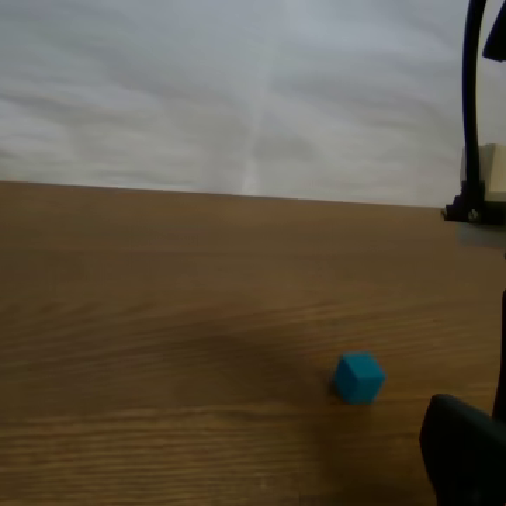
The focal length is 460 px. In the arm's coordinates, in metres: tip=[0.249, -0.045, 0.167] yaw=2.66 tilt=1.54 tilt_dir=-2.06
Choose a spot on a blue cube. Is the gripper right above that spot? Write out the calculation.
Blue cube: at (359, 377)
Where the gripper would land: below the picture
Error right in the picture ≈ 0.134 m
Error up in the picture ≈ 0.197 m
Picture right, in the arm's axes = (cos(yaw), sin(yaw)) = (cos(2.66), sin(2.66)) = (-0.886, 0.463)
Picture up, in the arm's axes = (-sin(yaw), cos(yaw)) = (-0.463, -0.886)
Move = error right × picture right + error up × picture up = 0.134 × (-0.886, 0.463) + 0.197 × (-0.463, -0.886) = (-0.210, -0.112) m
Goal = tip + move = (0.249, -0.045) + (-0.210, -0.112) = (0.039, -0.157) m
Length of the move = √((-0.210)² + (-0.112)²) = 0.238 m
Lined up (within 0.02 m)? 0.238 ≥ 0.02, so no
